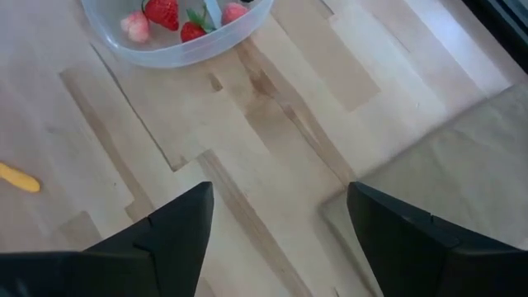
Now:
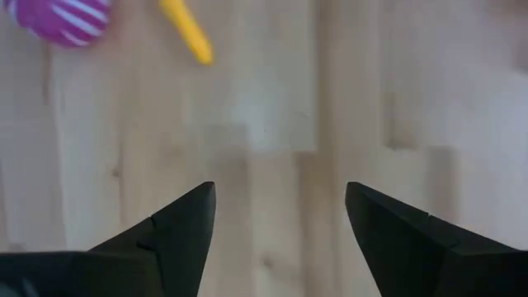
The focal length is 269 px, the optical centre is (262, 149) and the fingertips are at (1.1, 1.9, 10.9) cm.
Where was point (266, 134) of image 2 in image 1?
[100, 209]
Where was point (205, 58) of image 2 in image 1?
[34, 189]
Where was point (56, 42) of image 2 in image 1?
out of view
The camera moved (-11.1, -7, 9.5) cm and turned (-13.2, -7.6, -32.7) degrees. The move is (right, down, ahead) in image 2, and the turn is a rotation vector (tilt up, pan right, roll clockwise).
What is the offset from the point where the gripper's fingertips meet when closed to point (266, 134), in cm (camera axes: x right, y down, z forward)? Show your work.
In image 1: (100, 209)
Lens distortion: small
Without the rotation = (100, 209) rotated by (13.2, 7.6, 32.7) degrees = (153, 66)
Disparity in x = 153 - 266 = -113 px
Pixels from centre = 153 - 262 = -109 px
Depth = (focal length * move right - pixels from centre * move ahead) / disparity = (269 * (-11.1) - (-109) * 9.5) / (-113) = (-2985.9 - (-1035.5)) / (-113) = -1950.4 / (-113) = 17.3 cm
Right of the camera = (x - centre x) * depth / focal length = (266 - 262) * 17.3 / 269 = 0.3 cm
Down from the camera = (y - centre y) * depth / focal length = (134 - 149) * 17.3 / 269 = -1.0 cm
From the fingertips = (right, down, depth) - fingertips = (0.3, -1.0, 17.3) - (1.1, 1.9, 10.9) = (-0.8, -2.9, 6.4) cm
Would closing now pinch that exact spot? no
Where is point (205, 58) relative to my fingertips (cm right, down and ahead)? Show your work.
In image 1: (34, 189)
Lens distortion: small
Without the rotation = (34, 189) rotated by (13.2, 7.6, 32.7) degrees = (110, 16)
Disparity in x = 110 - 205 = -95 px
Pixels from centre = 110 - 262 = -152 px
Depth = (focal length * move right - pixels from centre * move ahead) / disparity = (269 * (-11.1) - (-152) * 9.5) / (-95) = (-2985.9 - (-1444)) / (-95) = -1541.9 / (-95) = 16.2 cm
Right of the camera = (x - centre x) * depth / focal length = (205 - 262) * 16.2 / 269 = -3.4 cm
Down from the camera = (y - centre y) * depth / focal length = (58 - 149) * 16.2 / 269 = -5.5 cm
From the fingertips = (right, down, depth) - fingertips = (-3.4, -5.5, 16.2) - (1.1, 1.9, 10.9) = (-4.5, -7.4, 5.3) cm
Would closing now pinch that exact spot? no
